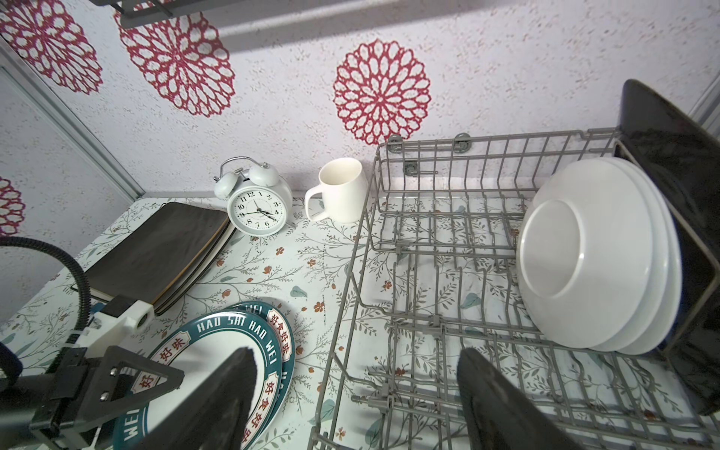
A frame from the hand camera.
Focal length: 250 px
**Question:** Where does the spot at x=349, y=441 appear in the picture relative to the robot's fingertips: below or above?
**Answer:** Below

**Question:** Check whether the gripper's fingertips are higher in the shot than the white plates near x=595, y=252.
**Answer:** No

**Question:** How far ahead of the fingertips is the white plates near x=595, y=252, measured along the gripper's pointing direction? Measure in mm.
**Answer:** Roughly 121 millimeters

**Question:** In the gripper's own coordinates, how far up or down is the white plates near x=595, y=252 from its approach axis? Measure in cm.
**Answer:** Down: 3.2 centimeters

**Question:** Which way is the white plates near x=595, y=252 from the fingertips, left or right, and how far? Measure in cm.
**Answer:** Right: 20.3 centimeters

